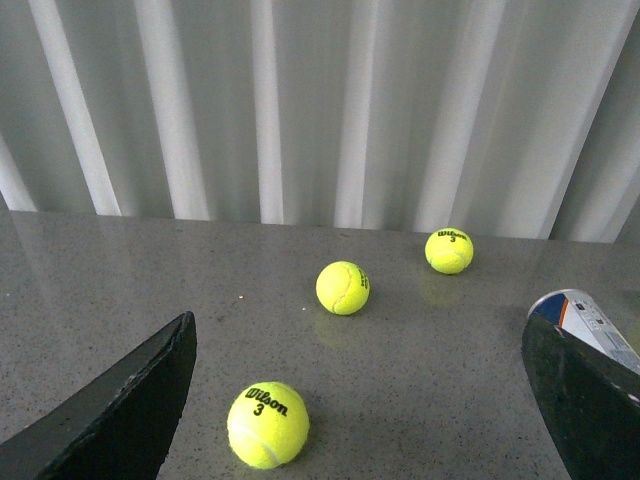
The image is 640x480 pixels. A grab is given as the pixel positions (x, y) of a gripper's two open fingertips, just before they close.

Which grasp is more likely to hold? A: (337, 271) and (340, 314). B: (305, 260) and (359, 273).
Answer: A

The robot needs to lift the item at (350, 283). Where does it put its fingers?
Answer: [[315, 279], [373, 294]]

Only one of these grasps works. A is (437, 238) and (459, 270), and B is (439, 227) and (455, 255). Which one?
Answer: A

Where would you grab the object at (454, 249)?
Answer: [[420, 251], [478, 256]]

